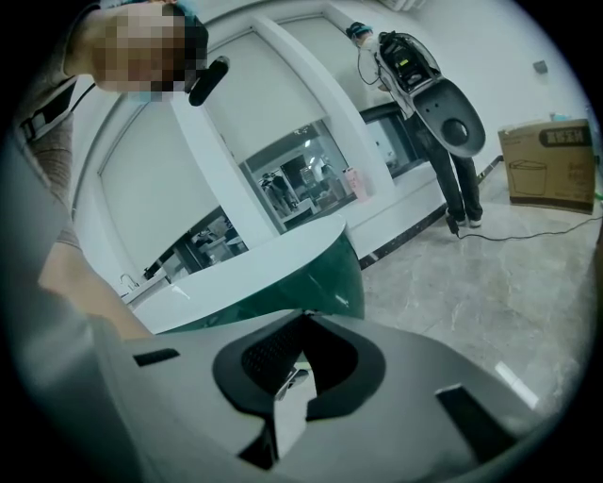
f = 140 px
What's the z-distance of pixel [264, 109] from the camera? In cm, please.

Looks like 83.2 cm.

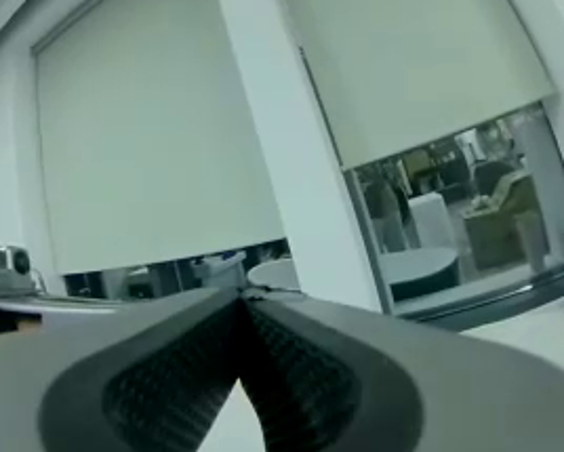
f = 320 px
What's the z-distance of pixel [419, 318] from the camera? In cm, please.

Looks like 128.3 cm.

